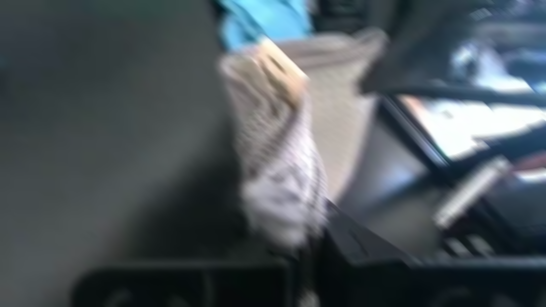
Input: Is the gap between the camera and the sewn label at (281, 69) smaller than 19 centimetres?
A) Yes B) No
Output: A
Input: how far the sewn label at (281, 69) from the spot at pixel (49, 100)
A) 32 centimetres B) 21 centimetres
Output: B
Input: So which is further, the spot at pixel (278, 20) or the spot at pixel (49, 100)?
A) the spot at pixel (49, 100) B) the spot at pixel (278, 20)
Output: B
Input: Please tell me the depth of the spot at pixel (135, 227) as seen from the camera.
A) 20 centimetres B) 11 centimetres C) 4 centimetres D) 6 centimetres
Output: A
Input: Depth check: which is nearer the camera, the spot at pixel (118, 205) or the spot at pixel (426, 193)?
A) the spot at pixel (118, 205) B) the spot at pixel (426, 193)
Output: A
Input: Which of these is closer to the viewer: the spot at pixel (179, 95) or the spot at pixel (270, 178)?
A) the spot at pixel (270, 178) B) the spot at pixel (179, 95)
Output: A
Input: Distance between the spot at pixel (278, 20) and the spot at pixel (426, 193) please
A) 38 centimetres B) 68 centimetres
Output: A
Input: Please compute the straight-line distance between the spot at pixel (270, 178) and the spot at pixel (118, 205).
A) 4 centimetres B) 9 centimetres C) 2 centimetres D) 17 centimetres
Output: D
